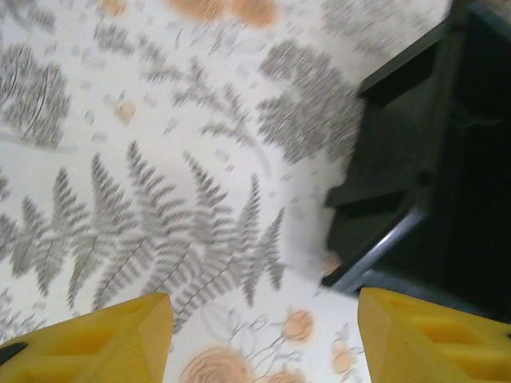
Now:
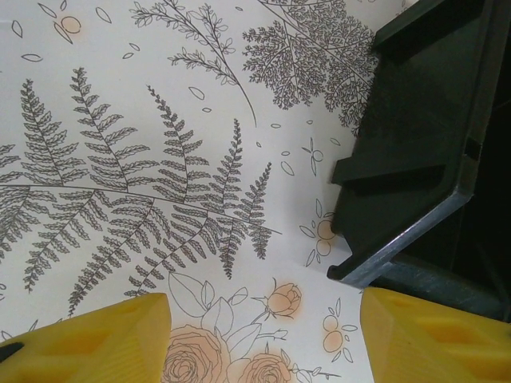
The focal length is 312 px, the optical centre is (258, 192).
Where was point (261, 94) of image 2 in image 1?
[273, 152]
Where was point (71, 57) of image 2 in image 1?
[127, 134]
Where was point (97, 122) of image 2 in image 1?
[146, 182]
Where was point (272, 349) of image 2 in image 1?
[289, 369]
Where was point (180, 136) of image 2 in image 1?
[209, 190]
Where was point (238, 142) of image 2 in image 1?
[256, 193]
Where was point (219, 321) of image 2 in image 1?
[244, 344]
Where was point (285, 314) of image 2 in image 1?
[299, 338]
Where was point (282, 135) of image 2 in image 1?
[291, 185]
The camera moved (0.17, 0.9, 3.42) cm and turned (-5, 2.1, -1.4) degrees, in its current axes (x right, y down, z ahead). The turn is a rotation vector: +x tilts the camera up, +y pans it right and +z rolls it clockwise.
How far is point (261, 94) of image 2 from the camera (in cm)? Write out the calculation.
In image 1: (273, 152)
Lens distortion: small
Corrected for the turn = (273, 152) rotated by (5, -2.1, 1.4) degrees = (263, 124)
Parallax in y = 124 - 94 = 30 px
Pixels from centre = 124 - 192 = -68 px
Depth = (focal length * move down - pixels from centre * move ahead) / parallax = (312 * 0.9 - (-68) * 3.42) / 30 = (280.8 - (-232.56)) / 30 = 513.36 / 30 = 17.1 cm
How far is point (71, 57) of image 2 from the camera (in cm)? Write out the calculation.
In image 1: (127, 134)
Lens distortion: small
Corrected for the turn = (127, 134) rotated by (5, -2.1, 1.4) degrees = (112, 101)
Parallax in y = 101 - 57 = 44 px
Pixels from centre = 101 - 192 = -91 px
Depth = (focal length * move down - pixels from centre * move ahead) / parallax = (312 * 0.9 - (-91) * 3.42) / 44 = (280.8 - (-311.22)) / 44 = 592.02 / 44 = 13.5 cm
